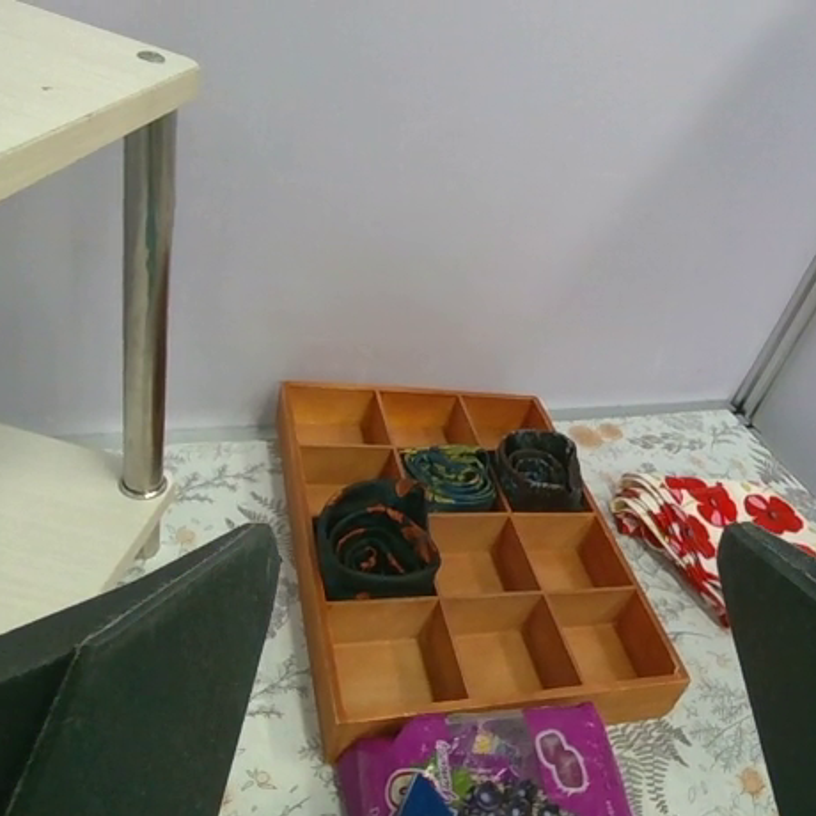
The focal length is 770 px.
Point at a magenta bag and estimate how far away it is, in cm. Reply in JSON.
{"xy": [522, 770], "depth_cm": 43.7}
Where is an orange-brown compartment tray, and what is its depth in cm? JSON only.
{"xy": [538, 630], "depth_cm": 58.2}
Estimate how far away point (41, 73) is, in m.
0.311
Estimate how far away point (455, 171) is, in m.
0.643
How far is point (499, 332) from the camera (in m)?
0.784
